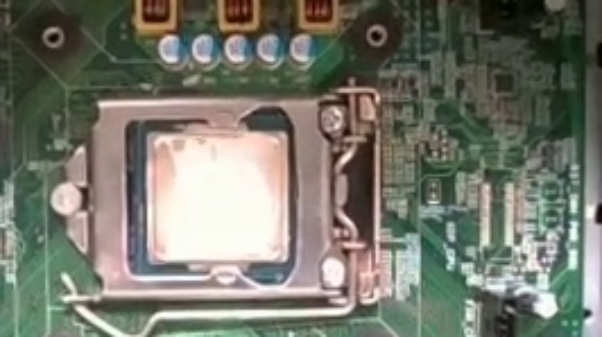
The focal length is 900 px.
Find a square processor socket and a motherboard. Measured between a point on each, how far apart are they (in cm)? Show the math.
Square processor socket: pixel (204, 166), depth ≈ 20.5 cm
Motherboard: pixel (62, 59), depth ≈ 20.7 cm
Offset in the image plane ≈ 4.1 cm
Depth offset = 20.7 - 20.5 = 0.2 cm
Total distance = √(offset in the image plane² + depth offset²) = √(4.1² + 0.2²) = 4.1 cm
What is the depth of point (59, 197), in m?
0.21
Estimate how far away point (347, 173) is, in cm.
20.8
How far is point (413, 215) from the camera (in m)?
0.21
